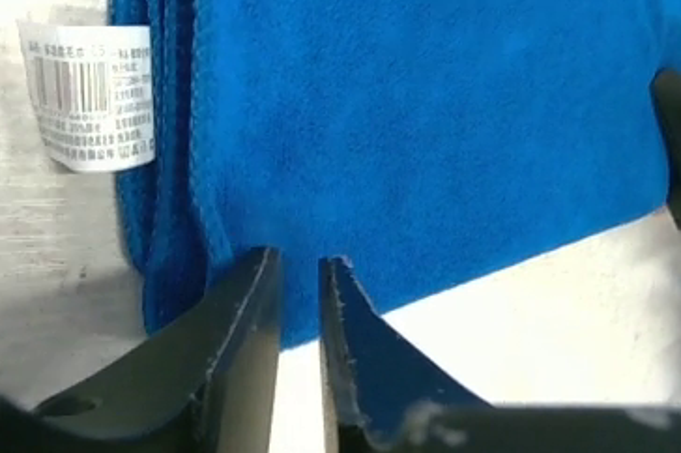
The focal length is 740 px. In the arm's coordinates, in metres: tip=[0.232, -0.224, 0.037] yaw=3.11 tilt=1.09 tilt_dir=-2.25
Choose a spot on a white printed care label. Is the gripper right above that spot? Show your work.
White printed care label: pixel (86, 94)
Where the gripper would land: (217, 252)
Offset right in the image ≈ -0.037 m
Offset up in the image ≈ 0.035 m
Image right, in the arm's axes = (cos(yaw), sin(yaw)) = (cos(3.11), sin(3.11)) = (-1.000, 0.032)
Image up, in the arm's axes = (-sin(yaw), cos(yaw)) = (-0.032, -1.000)
Move = offset right × image right + offset up × image up = -0.037 × (-1.000, 0.032) + 0.035 × (-0.032, -1.000) = (0.036, -0.036) m
New position = tip + move = (0.232, -0.224) + (0.036, -0.036) = (0.268, -0.260) m
Distance to move = √(0.036² + (-0.036)²) = 0.051 m
Lined up (within 0.02 m)? 0.051 ≥ 0.02, so no
